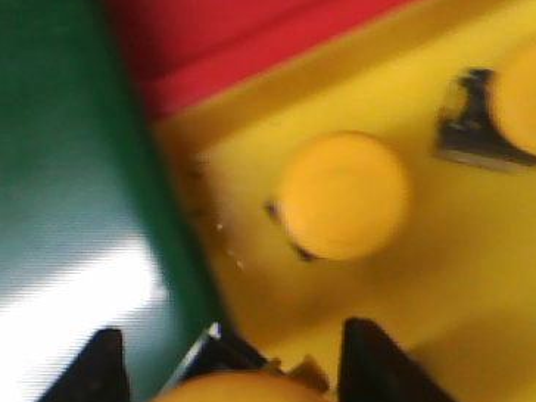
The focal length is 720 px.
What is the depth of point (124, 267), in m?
0.219
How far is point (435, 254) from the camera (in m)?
0.280
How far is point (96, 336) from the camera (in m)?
0.109
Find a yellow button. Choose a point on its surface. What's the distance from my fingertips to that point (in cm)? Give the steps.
Where the fingertips would meet: at (248, 382), depth ≈ 11.7 cm
Yellow button: at (343, 193), depth ≈ 20.9 cm
Ahead = object depth - fingertip depth = 20.9 - 11.7 = 9.2 cm
Right of the fingertips ≈ 3.0 cm
Down from the fingertips ≈ -2.9 cm
Total distance = √(ahead² + right² + down²) = √(9.2² + 3.0² + (-2.9)²) = 10.1 cm
